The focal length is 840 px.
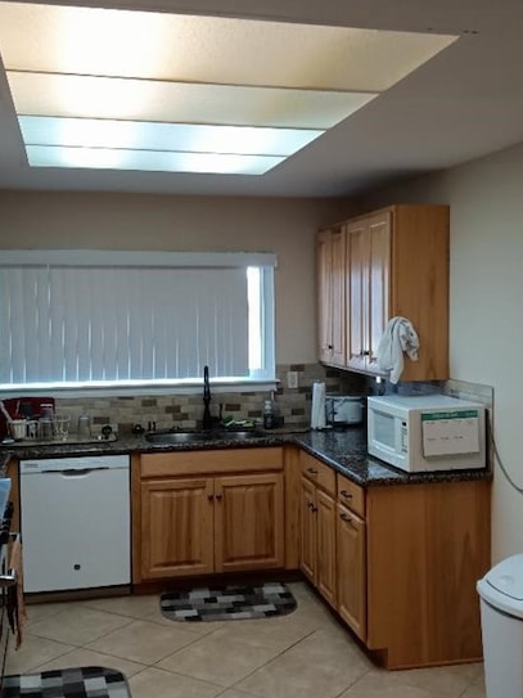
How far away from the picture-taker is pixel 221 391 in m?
5.44

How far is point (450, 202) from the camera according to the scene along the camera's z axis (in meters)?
4.22

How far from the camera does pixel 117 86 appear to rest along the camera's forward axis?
276 centimetres

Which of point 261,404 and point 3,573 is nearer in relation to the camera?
point 3,573

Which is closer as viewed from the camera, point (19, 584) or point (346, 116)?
point (346, 116)

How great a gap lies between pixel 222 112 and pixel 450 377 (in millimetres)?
1898

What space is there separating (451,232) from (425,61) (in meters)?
1.90

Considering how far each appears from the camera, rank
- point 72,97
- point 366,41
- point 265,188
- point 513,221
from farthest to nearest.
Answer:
1. point 265,188
2. point 513,221
3. point 72,97
4. point 366,41

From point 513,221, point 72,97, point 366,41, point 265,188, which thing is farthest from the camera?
point 265,188

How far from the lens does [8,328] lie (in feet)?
16.8

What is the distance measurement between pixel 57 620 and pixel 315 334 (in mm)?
2399

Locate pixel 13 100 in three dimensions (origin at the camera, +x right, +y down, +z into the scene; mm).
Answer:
(-848, -849, 2890)

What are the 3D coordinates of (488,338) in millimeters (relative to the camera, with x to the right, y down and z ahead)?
(1055, -48, 3846)

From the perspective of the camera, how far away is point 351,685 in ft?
11.9

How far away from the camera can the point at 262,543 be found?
494 centimetres

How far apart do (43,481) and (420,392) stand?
214 centimetres

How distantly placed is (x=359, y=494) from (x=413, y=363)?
0.79 m

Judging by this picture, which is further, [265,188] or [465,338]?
[265,188]

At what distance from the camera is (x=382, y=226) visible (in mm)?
4321

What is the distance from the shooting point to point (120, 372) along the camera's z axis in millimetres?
5297

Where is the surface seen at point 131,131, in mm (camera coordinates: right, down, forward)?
(-523, -877, 3393)

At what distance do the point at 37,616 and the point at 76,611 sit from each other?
203mm

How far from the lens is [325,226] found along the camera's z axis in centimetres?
542
